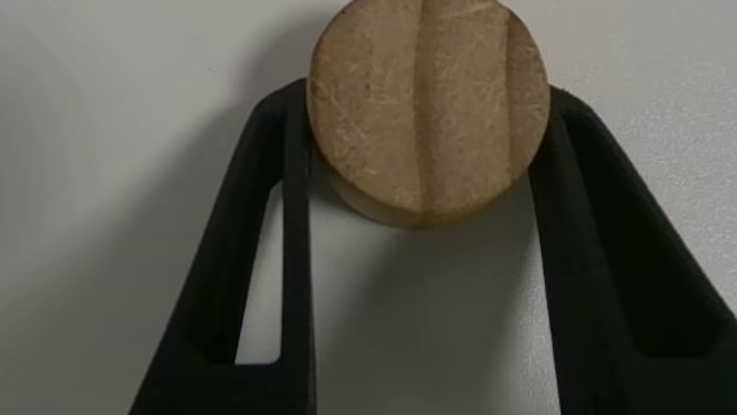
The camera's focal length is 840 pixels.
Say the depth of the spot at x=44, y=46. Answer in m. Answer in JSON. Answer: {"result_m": 0.133}
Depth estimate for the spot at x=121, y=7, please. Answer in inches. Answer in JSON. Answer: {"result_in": 5.3}
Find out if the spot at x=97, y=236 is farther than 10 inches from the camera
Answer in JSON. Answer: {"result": false}
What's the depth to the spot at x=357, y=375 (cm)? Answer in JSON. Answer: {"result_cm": 13.0}
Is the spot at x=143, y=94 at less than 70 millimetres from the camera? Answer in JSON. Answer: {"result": false}
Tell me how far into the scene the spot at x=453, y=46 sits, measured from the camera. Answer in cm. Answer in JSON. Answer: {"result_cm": 10.7}
